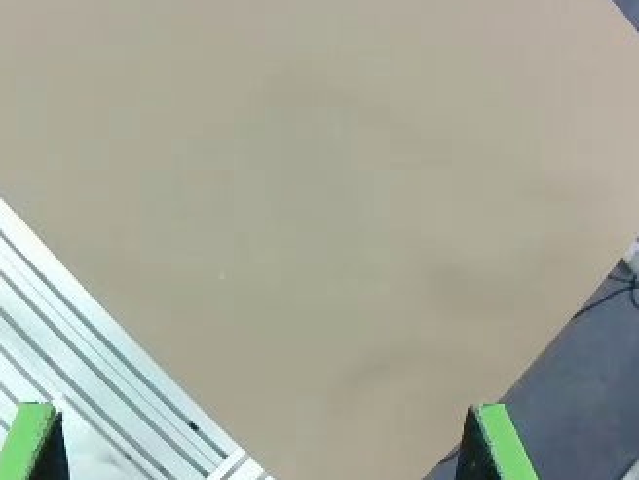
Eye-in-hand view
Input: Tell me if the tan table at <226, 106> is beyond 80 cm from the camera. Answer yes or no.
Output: no
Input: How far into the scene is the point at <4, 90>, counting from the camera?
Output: about 58.5 cm
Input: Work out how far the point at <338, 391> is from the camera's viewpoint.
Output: about 63.7 cm
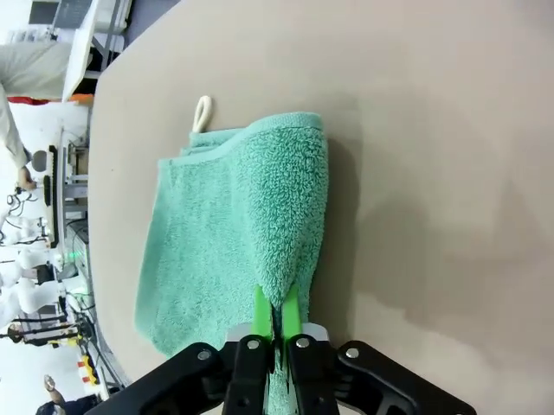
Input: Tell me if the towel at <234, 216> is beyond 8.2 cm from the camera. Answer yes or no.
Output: yes
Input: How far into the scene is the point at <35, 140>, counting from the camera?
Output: about 279.5 cm
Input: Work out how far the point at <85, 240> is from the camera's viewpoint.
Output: about 141.0 cm
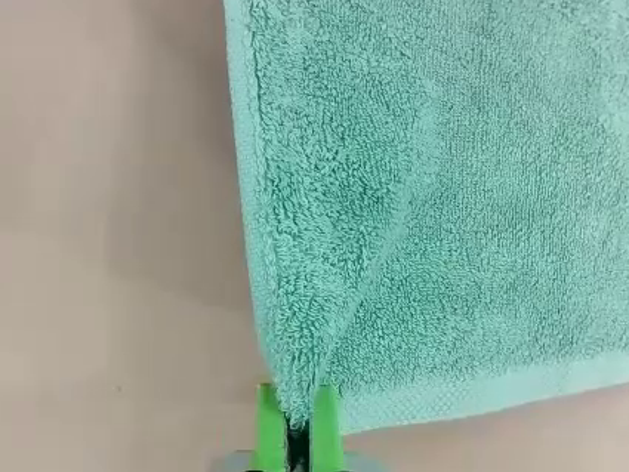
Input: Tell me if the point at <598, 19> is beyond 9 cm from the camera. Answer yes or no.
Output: yes
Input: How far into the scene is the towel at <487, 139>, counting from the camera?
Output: about 17.2 cm
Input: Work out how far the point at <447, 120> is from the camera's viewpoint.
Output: about 16.9 cm
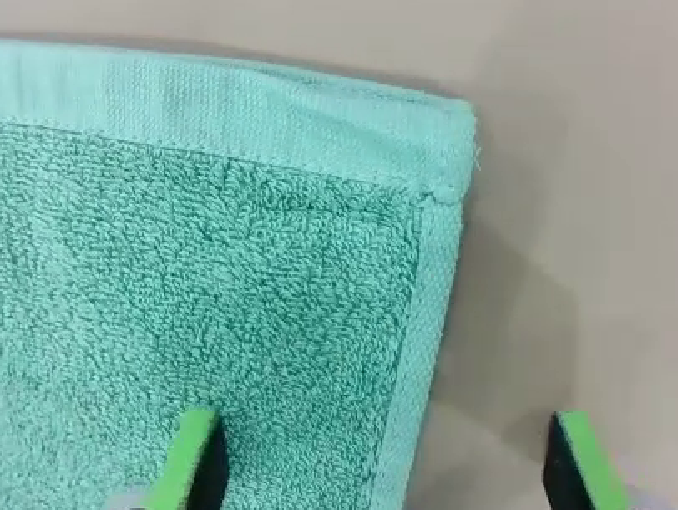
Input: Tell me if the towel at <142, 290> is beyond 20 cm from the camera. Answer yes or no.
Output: no
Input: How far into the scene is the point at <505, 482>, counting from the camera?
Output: about 14.9 cm
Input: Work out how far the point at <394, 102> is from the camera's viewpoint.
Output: about 12.4 cm
